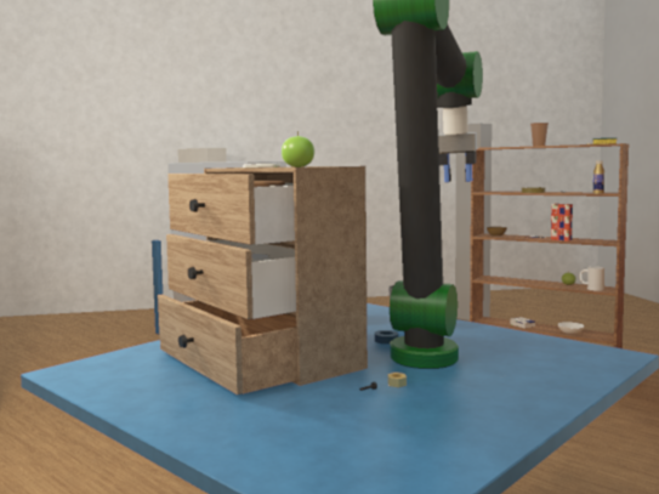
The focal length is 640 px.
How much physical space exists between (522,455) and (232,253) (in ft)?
1.912

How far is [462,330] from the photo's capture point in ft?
5.269

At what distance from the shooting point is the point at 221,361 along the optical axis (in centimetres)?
118.7

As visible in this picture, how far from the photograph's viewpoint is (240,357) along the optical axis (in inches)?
45.11

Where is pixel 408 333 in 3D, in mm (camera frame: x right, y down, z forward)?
(163, 180, 1354)

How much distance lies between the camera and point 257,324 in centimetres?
140.8

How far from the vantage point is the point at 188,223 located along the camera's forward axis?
4.370ft

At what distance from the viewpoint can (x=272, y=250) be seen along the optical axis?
1.381 metres

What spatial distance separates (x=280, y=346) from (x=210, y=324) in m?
0.141

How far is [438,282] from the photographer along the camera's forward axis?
1321mm

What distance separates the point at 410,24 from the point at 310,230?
423 mm

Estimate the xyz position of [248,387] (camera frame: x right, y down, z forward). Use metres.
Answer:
(-0.149, 0.256, 1.164)

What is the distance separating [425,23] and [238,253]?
1.785 feet

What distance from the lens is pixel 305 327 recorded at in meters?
1.213

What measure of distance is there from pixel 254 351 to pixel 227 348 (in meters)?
0.049

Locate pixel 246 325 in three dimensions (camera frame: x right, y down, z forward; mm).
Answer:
(-188, 179, 1448)

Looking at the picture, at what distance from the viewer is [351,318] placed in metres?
1.281
